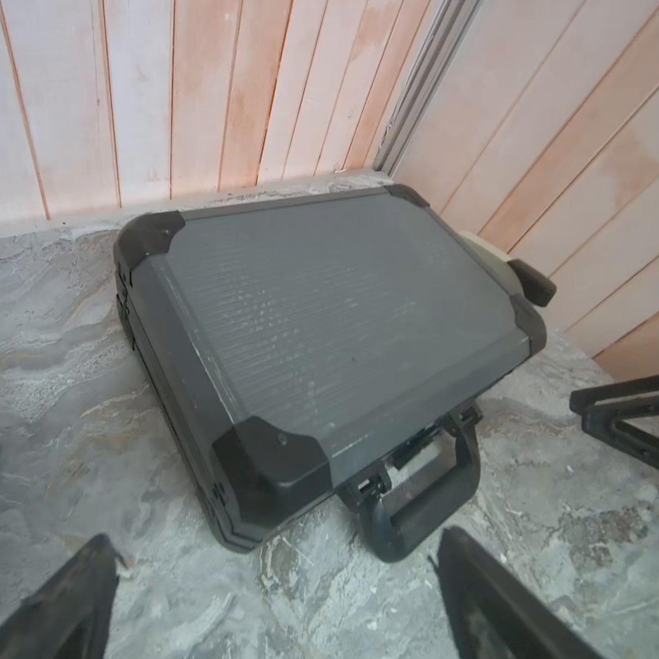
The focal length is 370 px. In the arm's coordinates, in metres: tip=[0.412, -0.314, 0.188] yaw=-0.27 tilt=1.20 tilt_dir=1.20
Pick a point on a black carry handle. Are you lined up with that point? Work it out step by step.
Black carry handle: pixel (395, 531)
Where the gripper would land, going straight down: (204, 621)
Offset right in the picture ≈ 0.123 m
Offset up in the picture ≈ 0.048 m
Picture right, in the arm's axes = (cos(yaw), sin(yaw)) = (cos(-0.27), sin(-0.27)) = (0.964, -0.267)
Picture up, in the arm's axes = (-sin(yaw), cos(yaw)) = (0.267, 0.964)
Move = offset right × picture right + offset up × picture up = 0.123 × (0.964, -0.267) + 0.048 × (0.267, 0.964) = (0.131, 0.013) m
New position = tip + move = (0.412, -0.314) + (0.131, 0.013) = (0.543, -0.301) m
Distance to move = √(0.131² + 0.013²) = 0.132 m
Lined up (within 0.02 m)? 0.132 ≥ 0.02, so no
